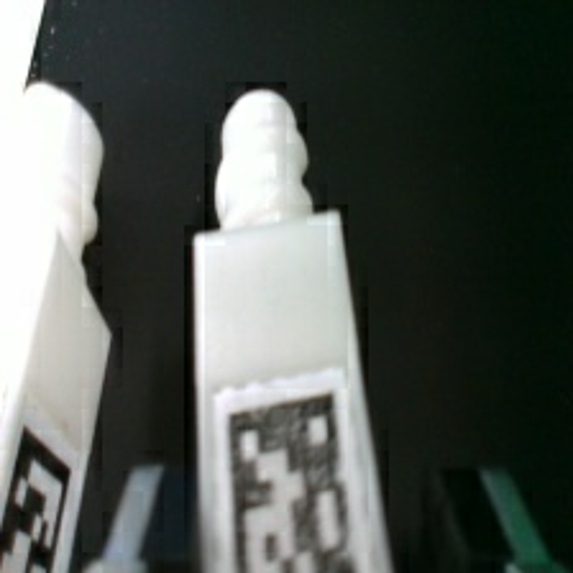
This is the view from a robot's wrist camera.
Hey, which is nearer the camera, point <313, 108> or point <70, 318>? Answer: point <70, 318>
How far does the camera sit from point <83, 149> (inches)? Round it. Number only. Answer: 4
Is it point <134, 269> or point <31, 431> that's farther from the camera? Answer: point <134, 269>
